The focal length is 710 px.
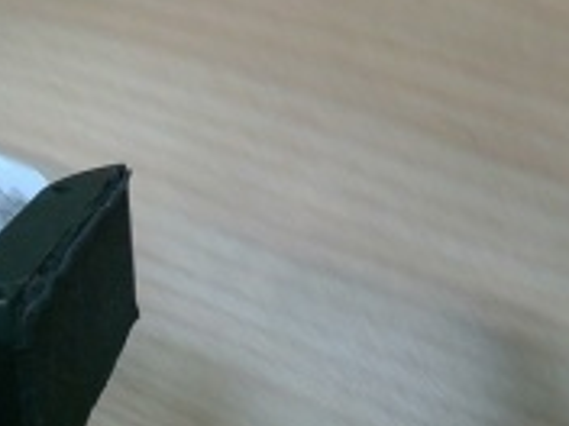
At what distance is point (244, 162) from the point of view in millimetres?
146

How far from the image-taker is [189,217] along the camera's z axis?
142 millimetres

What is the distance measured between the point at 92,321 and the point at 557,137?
0.102 m

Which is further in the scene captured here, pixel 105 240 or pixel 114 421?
pixel 114 421

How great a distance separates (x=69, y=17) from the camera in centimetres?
16.6

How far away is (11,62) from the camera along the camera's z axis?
16.2 cm

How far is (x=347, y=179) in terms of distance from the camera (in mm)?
142

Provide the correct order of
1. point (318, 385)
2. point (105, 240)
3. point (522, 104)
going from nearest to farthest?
point (105, 240), point (318, 385), point (522, 104)

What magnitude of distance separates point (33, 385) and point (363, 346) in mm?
71

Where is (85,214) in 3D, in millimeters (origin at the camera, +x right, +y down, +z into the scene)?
(-23, 0, 84)

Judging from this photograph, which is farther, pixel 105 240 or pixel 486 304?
pixel 486 304

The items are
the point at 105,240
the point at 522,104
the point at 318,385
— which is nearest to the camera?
the point at 105,240

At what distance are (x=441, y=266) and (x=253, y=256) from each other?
3.6 cm

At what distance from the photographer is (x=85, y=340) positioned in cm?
8.2

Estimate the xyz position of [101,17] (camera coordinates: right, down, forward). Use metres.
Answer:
(-0.043, -0.047, 0.165)

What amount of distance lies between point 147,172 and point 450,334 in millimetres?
69

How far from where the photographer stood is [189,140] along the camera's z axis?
5.87 inches

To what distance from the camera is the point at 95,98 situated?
0.155 meters

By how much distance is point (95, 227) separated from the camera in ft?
0.273

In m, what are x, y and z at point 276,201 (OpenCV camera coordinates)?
(-0.002, -0.002, 0.141)

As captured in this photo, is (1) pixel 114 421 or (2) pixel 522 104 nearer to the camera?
(1) pixel 114 421

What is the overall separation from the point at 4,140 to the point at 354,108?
0.076 metres
